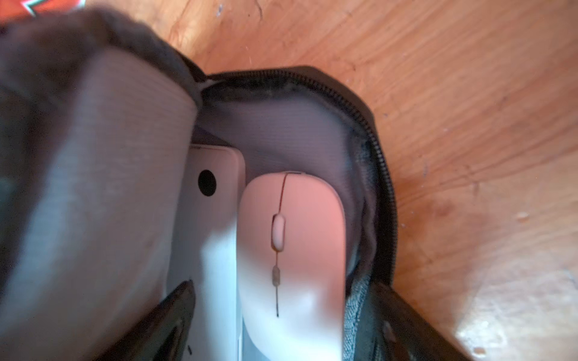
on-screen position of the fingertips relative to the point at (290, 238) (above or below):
below
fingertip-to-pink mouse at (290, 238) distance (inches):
1
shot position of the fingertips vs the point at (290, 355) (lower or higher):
higher
